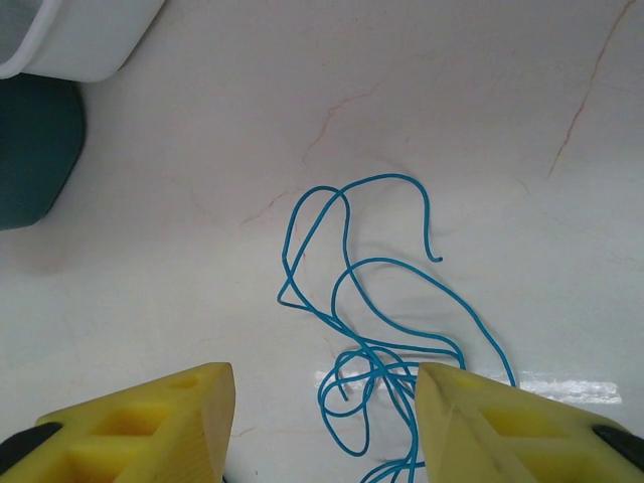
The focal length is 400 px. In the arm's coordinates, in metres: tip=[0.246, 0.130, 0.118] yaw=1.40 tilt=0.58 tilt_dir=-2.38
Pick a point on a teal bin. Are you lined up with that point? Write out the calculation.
Teal bin: at (41, 108)
Where the gripper would land: (429, 287)
Offset right in the picture ≈ -0.247 m
Offset up in the picture ≈ 0.097 m
Picture right, in the arm's axes = (cos(yaw), sin(yaw)) = (cos(1.40), sin(1.40)) = (0.170, 0.985)
Picture up, in the arm's axes = (-sin(yaw), cos(yaw)) = (-0.985, 0.170)
Move = offset right × picture right + offset up × picture up = -0.247 × (0.170, 0.985) + 0.097 × (-0.985, 0.170) = (-0.138, -0.227) m
Goal = tip + move = (0.246, 0.130) + (-0.138, -0.227) = (0.108, -0.097) m
Length of the move = √((-0.138)² + (-0.227)²) = 0.266 m
Lined up (within 0.02 m)? 0.266 ≥ 0.02, so no
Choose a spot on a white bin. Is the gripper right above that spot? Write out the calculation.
White bin: at (63, 39)
Where the gripper would land: (429, 287)
Offset right in the picture ≈ -0.185 m
Offset up in the picture ≈ 0.124 m
Picture right, in the arm's axes = (cos(yaw), sin(yaw)) = (cos(1.40), sin(1.40)) = (0.170, 0.985)
Picture up, in the arm's axes = (-sin(yaw), cos(yaw)) = (-0.985, 0.170)
Move = offset right × picture right + offset up × picture up = -0.185 × (0.170, 0.985) + 0.124 × (-0.985, 0.170) = (-0.154, -0.161) m
Goal = tip + move = (0.246, 0.130) + (-0.154, -0.161) = (0.092, -0.031) m
Length of the move = √((-0.154)² + (-0.161)²) = 0.223 m
Lined up (within 0.02 m)? 0.223 ≥ 0.02, so no
